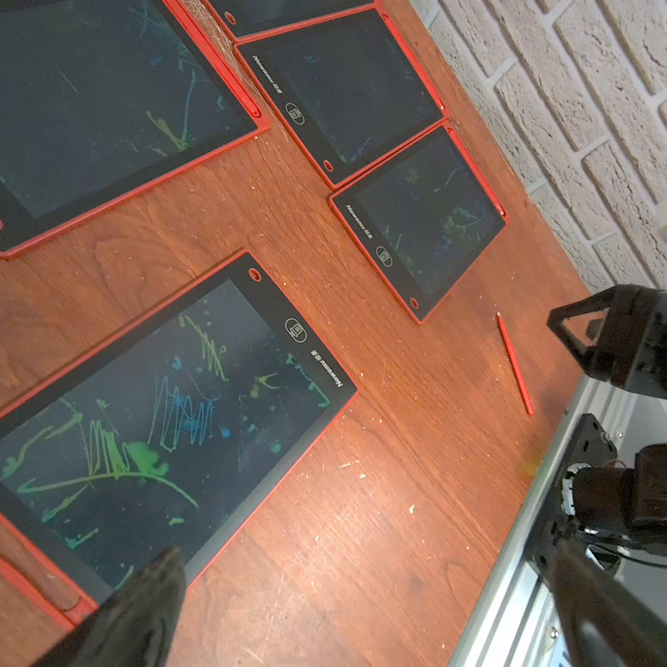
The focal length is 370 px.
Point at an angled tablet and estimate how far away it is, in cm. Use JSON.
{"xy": [422, 214], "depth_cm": 39.8}
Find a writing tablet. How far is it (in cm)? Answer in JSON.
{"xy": [40, 105], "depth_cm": 24.7}
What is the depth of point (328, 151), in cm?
35.4
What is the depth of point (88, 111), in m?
0.26
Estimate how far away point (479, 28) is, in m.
0.46
